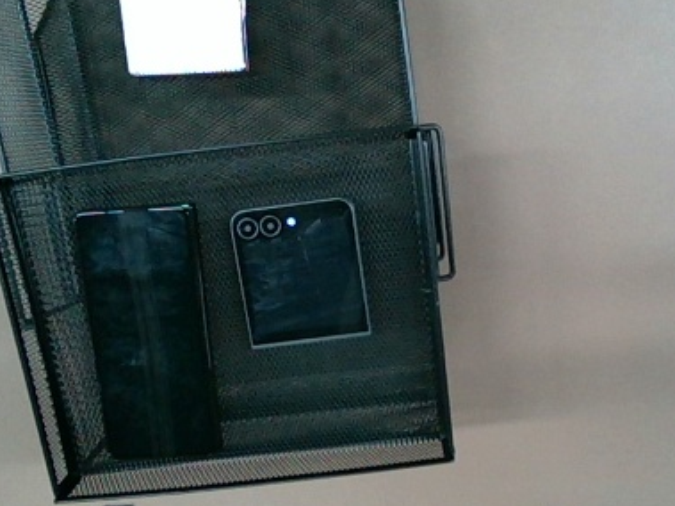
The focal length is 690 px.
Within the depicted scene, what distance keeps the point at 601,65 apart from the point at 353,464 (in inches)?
13.27

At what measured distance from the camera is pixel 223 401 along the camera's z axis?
461 mm

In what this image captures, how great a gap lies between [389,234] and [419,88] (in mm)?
159

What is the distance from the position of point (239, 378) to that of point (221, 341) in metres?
0.034

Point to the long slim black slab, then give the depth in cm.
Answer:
(148, 332), 41.9 cm

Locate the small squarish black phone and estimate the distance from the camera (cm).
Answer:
(298, 273), 40.1 cm

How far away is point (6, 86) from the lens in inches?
16.97

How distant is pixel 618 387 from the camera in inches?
21.27

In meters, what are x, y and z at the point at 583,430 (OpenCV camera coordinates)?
(0.203, 0.146, 0.549)

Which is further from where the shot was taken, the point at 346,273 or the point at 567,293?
the point at 567,293

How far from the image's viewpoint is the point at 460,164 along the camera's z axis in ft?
1.710

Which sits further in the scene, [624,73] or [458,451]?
[458,451]

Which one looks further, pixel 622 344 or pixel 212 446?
pixel 622 344

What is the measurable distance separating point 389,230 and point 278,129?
0.164 meters

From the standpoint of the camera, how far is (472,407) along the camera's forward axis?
1.814ft

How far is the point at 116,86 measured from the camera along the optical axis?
0.533 metres

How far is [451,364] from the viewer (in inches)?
21.61

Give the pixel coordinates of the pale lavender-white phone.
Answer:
[180,0]

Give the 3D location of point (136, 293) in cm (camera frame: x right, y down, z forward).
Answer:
(-11.8, 2.4, 41.5)

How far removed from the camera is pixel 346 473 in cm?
40.7
